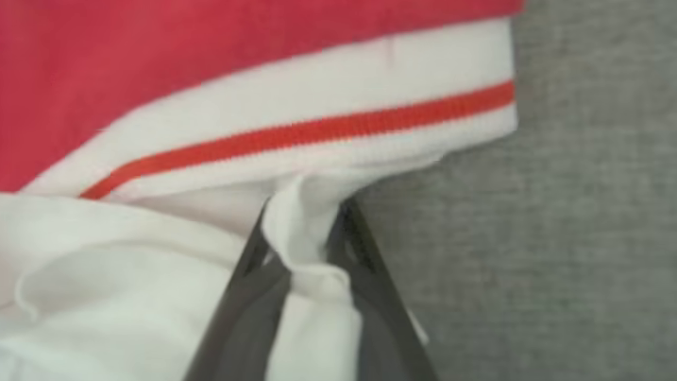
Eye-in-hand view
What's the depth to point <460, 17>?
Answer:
About 7.2 centimeters.
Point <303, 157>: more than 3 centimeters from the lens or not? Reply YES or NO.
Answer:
YES.
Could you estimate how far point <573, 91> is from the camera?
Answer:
About 7.9 centimeters.
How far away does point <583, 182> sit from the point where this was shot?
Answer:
About 8.0 centimeters.
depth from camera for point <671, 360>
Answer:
About 7.8 centimeters.
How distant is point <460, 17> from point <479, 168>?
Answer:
About 2.6 centimeters.
